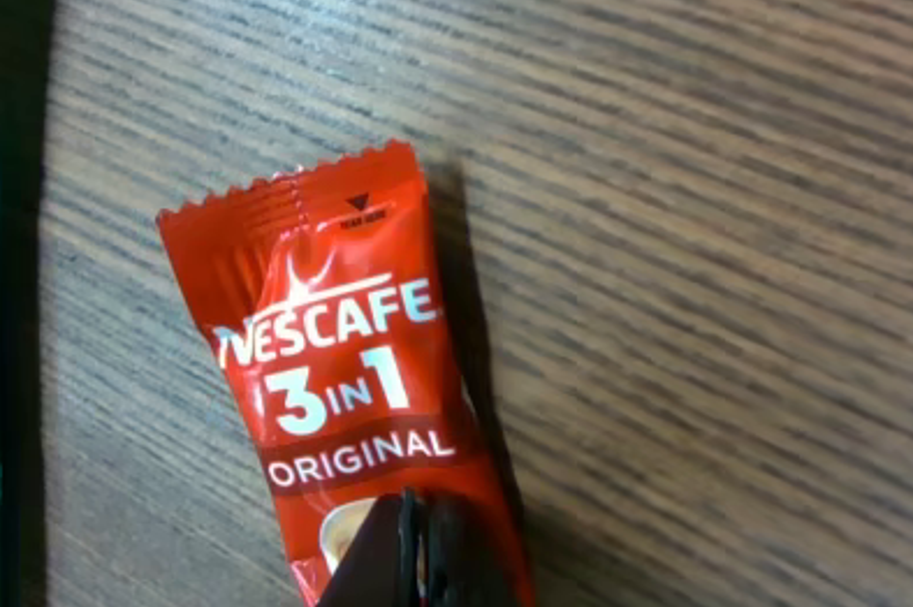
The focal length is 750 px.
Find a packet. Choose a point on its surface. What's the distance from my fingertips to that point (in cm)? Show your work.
Where the fingertips would meet: pixel (420, 528), depth ≈ 9.5 cm
Packet: pixel (302, 253), depth ≈ 9.3 cm
Forward = object depth - fingertip depth = 9.3 - 9.5 = -0.2 cm
Right of the fingertips ≈ -1.5 cm
Down from the fingertips ≈ -3.5 cm
Distance = sqrt(forward^2 + right^2 + down^2) = sqrt((-0.2)^2 + (-1.5)^2 + (-3.5)^2) = 3.8 cm
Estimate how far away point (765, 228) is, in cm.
8.4
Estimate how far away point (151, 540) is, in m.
0.12
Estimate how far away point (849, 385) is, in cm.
8.3
